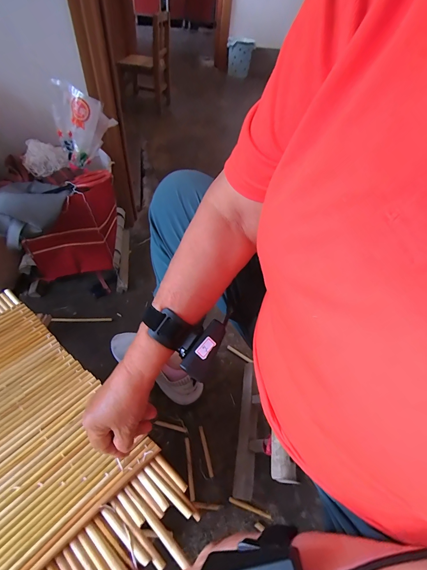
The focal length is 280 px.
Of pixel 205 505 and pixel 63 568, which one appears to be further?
pixel 205 505

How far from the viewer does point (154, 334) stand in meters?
0.304

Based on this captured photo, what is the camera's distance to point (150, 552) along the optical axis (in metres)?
0.310

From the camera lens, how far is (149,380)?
12.15 inches

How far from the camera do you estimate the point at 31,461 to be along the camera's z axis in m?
0.351

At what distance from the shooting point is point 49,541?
0.304 m

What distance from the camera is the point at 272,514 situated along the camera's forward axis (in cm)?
53.3

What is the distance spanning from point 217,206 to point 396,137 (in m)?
0.184

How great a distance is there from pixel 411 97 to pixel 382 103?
14 mm

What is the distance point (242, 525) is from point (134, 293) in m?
0.605

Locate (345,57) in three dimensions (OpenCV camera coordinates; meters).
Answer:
(0.078, -0.135, 0.166)

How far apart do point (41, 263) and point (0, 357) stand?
11.50 inches

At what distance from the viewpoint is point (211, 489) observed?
1.787 feet

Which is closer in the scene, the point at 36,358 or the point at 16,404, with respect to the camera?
the point at 16,404

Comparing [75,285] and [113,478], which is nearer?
[113,478]

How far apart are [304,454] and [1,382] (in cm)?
42.7

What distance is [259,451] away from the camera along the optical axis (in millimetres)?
575

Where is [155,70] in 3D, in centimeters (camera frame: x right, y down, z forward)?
(-42.3, -157.0, 204.0)

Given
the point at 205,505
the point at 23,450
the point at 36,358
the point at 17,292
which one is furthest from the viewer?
the point at 17,292

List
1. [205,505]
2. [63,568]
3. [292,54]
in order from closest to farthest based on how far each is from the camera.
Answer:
[292,54]
[63,568]
[205,505]

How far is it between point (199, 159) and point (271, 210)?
1.785m

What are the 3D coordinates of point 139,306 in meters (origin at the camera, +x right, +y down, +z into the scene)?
(-0.212, 0.063, 0.799)

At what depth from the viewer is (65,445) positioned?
0.364 meters
